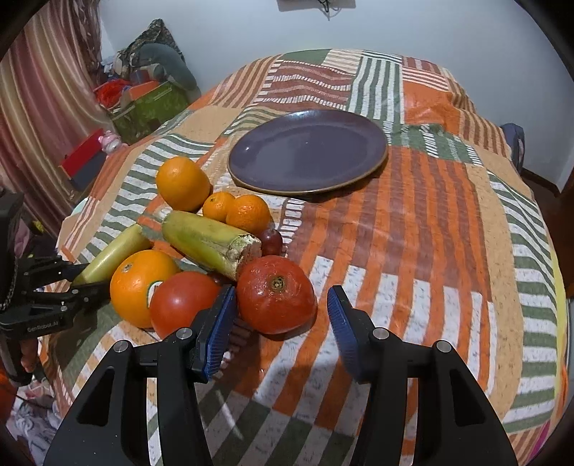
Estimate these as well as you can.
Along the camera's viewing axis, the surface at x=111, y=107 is 1.029m out.
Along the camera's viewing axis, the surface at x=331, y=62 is 0.405m out.
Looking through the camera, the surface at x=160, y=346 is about 0.064m away.
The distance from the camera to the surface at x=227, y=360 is 0.116m.
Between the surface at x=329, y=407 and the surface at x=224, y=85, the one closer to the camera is the surface at x=329, y=407.
